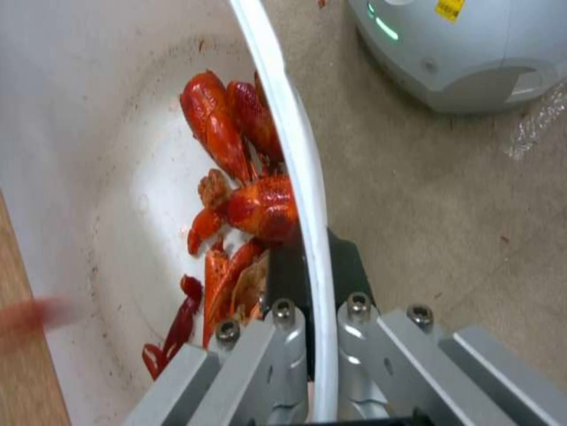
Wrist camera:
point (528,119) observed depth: 65.4 centimeters
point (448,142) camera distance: 70.7 centimeters
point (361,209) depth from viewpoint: 77.4 centimeters
